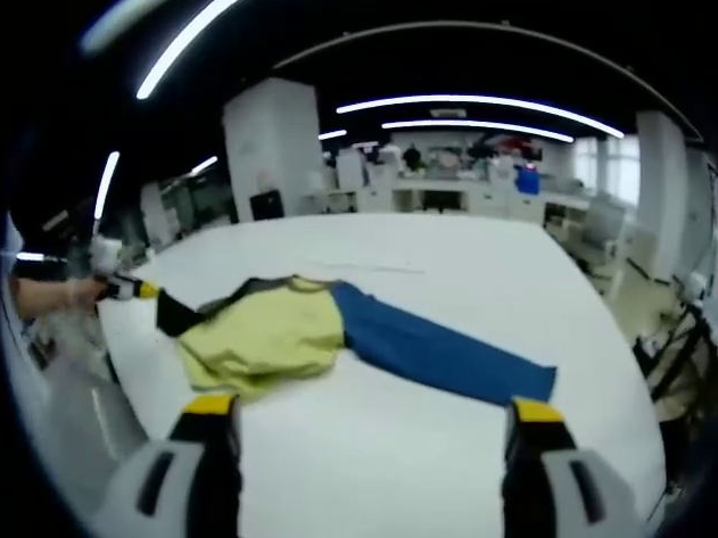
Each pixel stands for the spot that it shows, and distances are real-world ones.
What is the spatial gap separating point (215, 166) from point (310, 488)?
581.3cm

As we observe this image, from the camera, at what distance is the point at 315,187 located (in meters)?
2.740

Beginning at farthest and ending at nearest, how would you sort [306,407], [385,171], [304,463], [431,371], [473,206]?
[385,171] > [473,206] > [431,371] > [306,407] > [304,463]

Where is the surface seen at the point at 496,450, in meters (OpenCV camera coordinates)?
(0.140, 0.183, 0.159)

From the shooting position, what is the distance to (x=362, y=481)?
0.160 m

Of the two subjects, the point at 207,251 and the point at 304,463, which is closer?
the point at 304,463

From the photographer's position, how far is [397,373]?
0.287 meters

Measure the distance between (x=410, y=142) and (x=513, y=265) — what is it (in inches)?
233.30

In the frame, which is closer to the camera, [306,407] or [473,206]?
[306,407]

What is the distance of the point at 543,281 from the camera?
43.9 centimetres

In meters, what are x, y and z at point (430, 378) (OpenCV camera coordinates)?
(0.090, 0.137, 0.268)

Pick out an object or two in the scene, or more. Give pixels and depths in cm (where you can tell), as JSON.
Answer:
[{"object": "grey sleeve", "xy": [176, 314]}, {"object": "blue sleeve", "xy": [439, 353], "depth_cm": 30.5}]

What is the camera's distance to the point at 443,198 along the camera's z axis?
318.8 centimetres

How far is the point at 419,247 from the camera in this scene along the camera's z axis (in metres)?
0.698

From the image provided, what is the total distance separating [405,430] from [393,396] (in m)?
0.051

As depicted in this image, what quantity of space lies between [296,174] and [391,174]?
4.236 feet

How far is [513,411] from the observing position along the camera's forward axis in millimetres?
76

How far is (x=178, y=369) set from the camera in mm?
314
